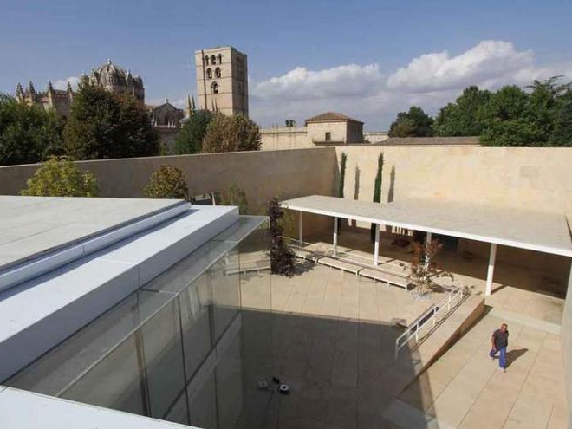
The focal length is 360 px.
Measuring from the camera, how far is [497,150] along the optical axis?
54.3 feet

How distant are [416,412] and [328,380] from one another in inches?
74.5

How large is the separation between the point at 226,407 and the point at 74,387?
13.4ft

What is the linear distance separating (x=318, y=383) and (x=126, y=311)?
630 cm

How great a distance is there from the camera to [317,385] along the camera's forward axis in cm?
816

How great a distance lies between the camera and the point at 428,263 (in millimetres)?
13020

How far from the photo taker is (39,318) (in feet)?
7.87

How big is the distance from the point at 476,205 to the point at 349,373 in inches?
466

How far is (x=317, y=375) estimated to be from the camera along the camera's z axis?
8504 millimetres

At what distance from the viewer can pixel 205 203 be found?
15454 millimetres

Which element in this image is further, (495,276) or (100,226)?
(495,276)

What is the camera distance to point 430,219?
1426cm

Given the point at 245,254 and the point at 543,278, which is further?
the point at 543,278

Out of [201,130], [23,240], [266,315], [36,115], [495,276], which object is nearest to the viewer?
[23,240]

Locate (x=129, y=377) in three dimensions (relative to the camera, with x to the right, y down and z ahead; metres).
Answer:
(-1.46, 1.52, 3.29)

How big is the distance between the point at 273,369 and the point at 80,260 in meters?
6.25

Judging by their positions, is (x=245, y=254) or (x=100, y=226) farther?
(x=245, y=254)

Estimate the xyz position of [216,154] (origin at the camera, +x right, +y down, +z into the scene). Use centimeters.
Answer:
(-312, -266, 1592)

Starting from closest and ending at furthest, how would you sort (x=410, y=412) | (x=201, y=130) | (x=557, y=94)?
(x=410, y=412) → (x=201, y=130) → (x=557, y=94)

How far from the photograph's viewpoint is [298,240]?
1802 cm

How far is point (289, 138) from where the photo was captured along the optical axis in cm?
3686

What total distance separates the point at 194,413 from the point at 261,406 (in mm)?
3104

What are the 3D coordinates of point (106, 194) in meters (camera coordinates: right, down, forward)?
(-6.14, -0.68, 11.99)
